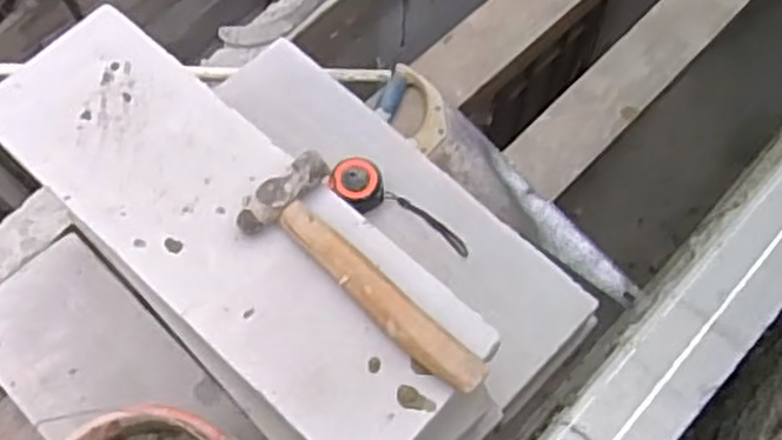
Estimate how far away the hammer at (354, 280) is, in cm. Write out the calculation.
Edges: (291, 162), (473, 391)
Real size parallel to the image plane ≈ 28.3 cm
Size in pixels = sqrt((473 - 291)^2 + (391 - 162)^2) = 293 px
Focal length ≈ 800 px
Distance = focal length * real size / size in pixels = 800 * 28.3 / 293 = 77.3 cm
